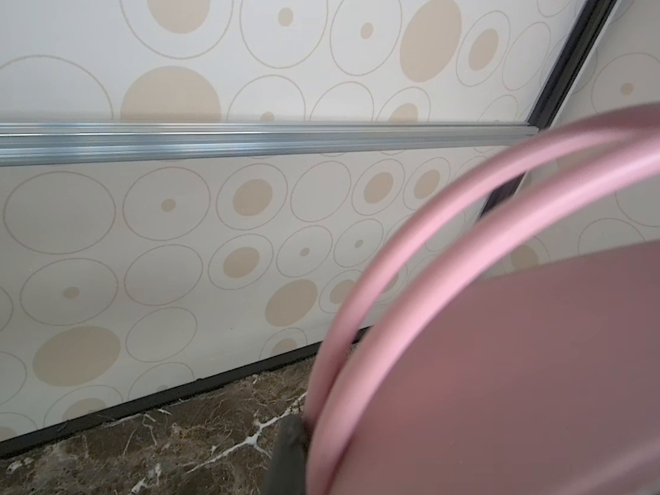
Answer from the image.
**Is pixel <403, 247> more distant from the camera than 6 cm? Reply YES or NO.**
YES

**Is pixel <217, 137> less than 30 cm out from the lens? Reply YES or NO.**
NO

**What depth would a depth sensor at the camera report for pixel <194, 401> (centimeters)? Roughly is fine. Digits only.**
66

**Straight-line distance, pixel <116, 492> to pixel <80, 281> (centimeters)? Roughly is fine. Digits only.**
26

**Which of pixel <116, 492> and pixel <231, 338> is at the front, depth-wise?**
pixel <116, 492>

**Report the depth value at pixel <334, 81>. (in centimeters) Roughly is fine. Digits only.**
50

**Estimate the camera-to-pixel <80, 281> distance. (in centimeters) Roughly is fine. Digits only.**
49

